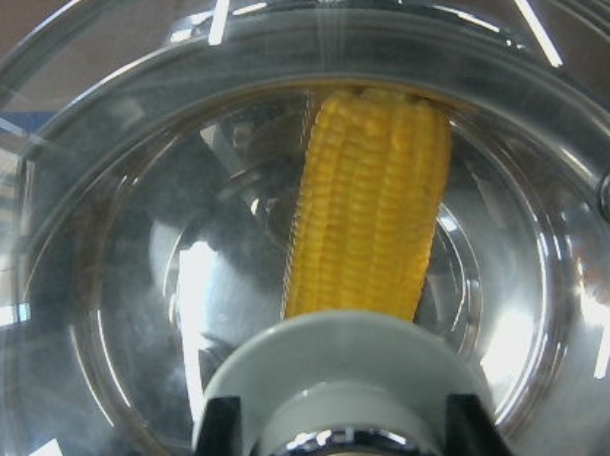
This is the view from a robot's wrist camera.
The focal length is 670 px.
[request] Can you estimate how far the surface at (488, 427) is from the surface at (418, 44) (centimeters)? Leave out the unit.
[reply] 11.6
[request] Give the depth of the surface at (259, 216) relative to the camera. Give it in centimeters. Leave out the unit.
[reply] 28.9
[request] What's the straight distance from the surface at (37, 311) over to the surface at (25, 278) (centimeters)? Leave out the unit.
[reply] 1.5
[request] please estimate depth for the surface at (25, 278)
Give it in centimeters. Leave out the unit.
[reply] 20.6
